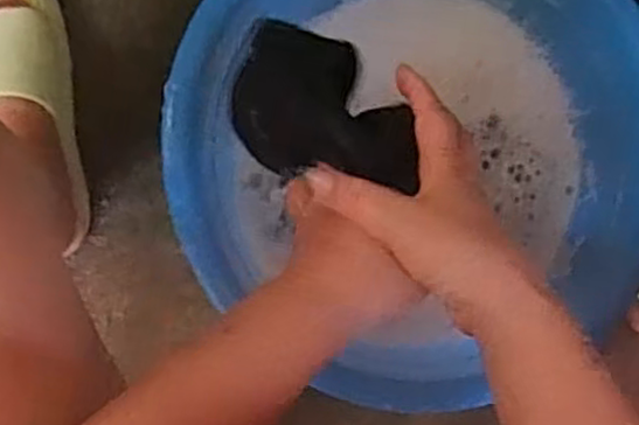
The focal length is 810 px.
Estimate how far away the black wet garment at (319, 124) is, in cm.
45.3
